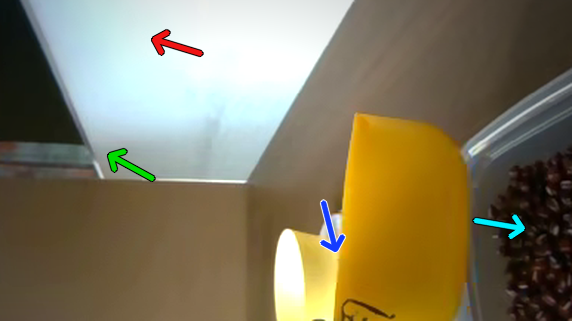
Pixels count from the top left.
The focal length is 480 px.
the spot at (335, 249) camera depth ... 0.456 m
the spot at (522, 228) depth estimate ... 0.202 m
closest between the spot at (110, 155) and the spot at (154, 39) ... the spot at (154, 39)
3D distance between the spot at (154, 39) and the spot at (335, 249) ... 0.394 m
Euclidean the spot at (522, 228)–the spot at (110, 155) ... 1.035 m
